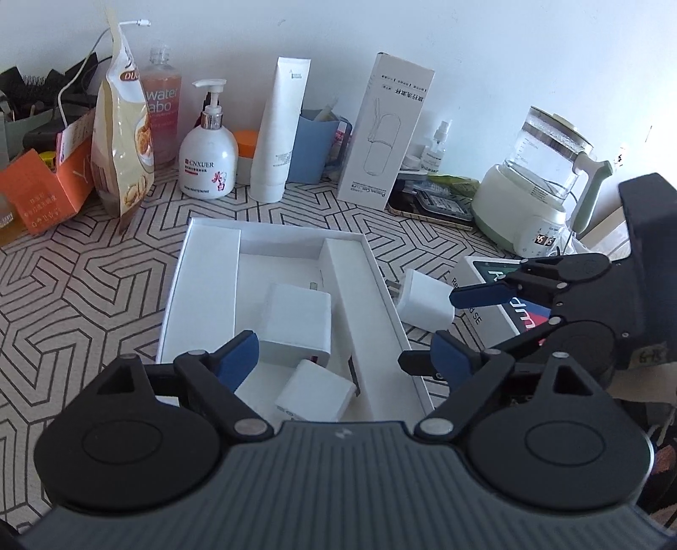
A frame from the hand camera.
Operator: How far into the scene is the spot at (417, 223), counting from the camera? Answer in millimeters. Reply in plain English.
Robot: The spot at (417, 223) is at a depth of 454 mm.
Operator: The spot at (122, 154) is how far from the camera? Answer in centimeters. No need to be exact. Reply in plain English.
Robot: The spot at (122, 154) appears at a camera distance of 23 cm.
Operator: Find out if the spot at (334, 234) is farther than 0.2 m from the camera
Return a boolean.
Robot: true
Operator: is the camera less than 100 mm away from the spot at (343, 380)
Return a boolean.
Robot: false
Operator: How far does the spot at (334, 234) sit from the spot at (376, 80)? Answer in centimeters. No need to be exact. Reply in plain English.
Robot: Between the spot at (376, 80) and the spot at (334, 234), the distance is 20 cm.
